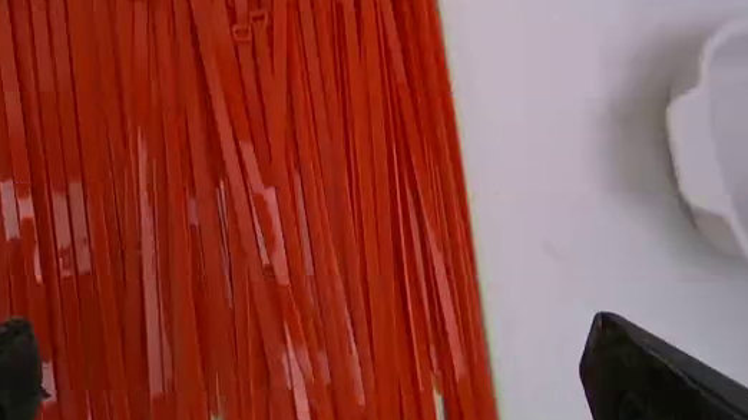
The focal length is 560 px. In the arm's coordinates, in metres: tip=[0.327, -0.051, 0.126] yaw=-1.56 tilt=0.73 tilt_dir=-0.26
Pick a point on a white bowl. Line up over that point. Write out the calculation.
White bowl: at (710, 179)
Where the gripper would land: (230, 307)
Error right in the picture: about 0.232 m
Error up in the picture: about 0.058 m
Picture right, in the arm's axes = (cos(yaw), sin(yaw)) = (cos(-1.56), sin(-1.56)) = (0.011, -1.000)
Picture up, in the arm's axes = (-sin(yaw), cos(yaw)) = (1.000, 0.011)
Move = error right * picture right + error up * picture up = 0.232 * (0.011, -1.000) + 0.058 * (1.000, 0.011) = (0.061, -0.231) m
Goal = tip + move = (0.327, -0.051) + (0.061, -0.231) = (0.388, -0.282) m
Length of the move = sqrt(0.061^2 + (-0.231)^2) = 0.239 m
Lined up to begin with (within 0.02 m)? 0.239 >= 0.02, so no
